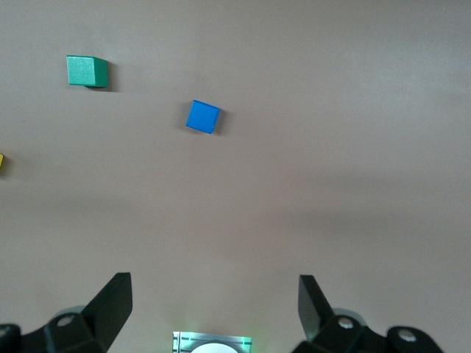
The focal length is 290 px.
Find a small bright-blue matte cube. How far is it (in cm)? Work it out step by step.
Pixel: (203, 114)
Edges: (189, 112), (215, 121)
Span in pixels = √((215 − 189)² + (121 − 112)²) = 28 px
Real span ≈ 4.9 cm
Depth = focal length × real span / span in pixels = 290 × 4.9 / 28 = 50.8 cm
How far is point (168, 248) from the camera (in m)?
0.64
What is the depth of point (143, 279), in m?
0.66
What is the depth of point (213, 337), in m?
0.71
